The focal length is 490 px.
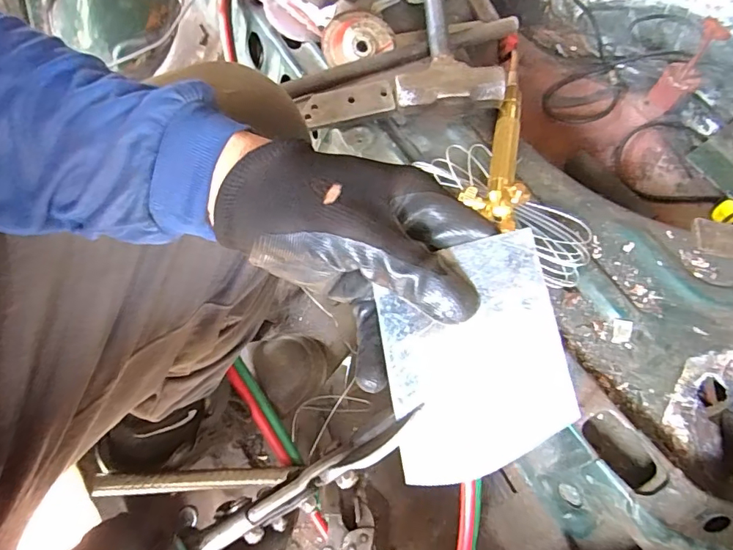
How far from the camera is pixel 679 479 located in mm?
403

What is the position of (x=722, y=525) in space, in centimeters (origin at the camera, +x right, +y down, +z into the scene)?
(25.7, 18.0, 35.4)

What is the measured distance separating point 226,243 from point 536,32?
0.85 meters

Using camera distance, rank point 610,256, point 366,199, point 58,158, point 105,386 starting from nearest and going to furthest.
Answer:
point 366,199 < point 58,158 < point 105,386 < point 610,256

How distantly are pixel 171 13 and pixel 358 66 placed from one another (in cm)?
44.6

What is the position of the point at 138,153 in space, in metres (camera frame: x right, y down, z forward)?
(-0.118, -0.062, 0.253)

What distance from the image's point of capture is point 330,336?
2.278ft

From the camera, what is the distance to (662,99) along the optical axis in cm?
77.1

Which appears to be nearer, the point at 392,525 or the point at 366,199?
the point at 366,199

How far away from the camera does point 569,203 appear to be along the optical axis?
56.5 centimetres

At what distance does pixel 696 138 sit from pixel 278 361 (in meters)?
0.72

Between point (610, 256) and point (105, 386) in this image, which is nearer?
point (105, 386)

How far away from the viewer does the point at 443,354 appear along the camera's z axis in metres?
0.25

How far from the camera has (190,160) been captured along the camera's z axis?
0.26 m

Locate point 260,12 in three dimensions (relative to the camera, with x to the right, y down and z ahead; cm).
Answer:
(-15.1, -37.5, 70.0)

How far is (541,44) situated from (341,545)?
2.909 feet

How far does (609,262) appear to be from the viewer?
530mm

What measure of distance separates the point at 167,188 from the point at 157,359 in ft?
0.57

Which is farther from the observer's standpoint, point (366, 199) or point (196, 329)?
point (196, 329)

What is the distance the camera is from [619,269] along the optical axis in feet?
1.73

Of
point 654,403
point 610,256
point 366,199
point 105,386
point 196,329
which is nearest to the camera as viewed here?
point 366,199

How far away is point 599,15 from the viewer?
0.90 metres

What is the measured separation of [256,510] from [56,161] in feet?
0.69
